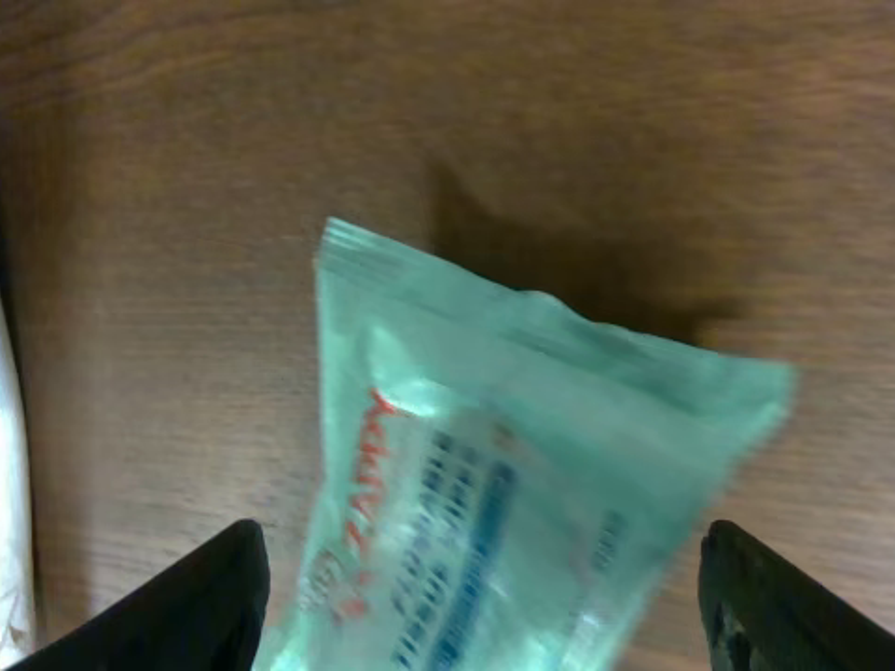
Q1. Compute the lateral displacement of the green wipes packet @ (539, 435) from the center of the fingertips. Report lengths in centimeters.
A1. 1.0 right

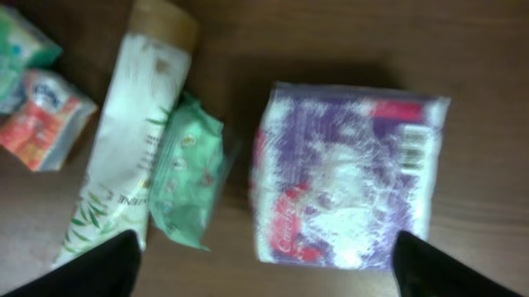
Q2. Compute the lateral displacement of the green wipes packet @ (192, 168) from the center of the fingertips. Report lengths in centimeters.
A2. 5.2 left

